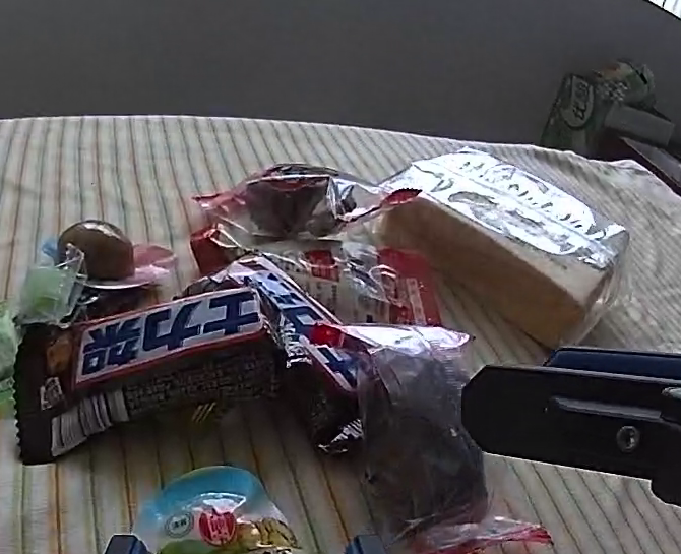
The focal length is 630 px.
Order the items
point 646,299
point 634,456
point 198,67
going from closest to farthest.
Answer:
point 634,456 → point 646,299 → point 198,67

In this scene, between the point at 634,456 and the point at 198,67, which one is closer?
the point at 634,456

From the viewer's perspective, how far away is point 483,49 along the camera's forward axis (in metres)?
0.893

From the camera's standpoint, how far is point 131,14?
2.222ft

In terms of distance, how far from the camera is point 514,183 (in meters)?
0.300

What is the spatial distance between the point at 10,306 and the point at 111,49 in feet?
1.955

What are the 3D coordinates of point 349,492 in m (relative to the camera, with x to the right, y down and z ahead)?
(0.003, 0.059, 0.167)

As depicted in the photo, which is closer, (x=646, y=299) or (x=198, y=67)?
(x=646, y=299)

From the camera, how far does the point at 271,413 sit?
18.4 cm

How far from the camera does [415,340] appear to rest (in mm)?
169

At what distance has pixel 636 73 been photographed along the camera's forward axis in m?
0.917

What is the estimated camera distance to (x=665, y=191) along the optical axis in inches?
19.67

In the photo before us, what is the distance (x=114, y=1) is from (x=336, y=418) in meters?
0.660

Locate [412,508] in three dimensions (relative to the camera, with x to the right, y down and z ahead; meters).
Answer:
(0.020, 0.059, 0.155)

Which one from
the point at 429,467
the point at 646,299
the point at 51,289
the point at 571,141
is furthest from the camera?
the point at 571,141

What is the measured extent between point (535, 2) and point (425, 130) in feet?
0.912

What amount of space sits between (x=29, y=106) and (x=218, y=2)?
0.261 m

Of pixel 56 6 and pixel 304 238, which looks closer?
pixel 304 238

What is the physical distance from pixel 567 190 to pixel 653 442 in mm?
363

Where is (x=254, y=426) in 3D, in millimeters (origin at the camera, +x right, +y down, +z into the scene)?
(-25, 43, 177)

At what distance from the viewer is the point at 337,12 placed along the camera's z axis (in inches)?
30.72

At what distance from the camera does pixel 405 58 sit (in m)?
0.856

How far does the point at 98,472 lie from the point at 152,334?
40 mm
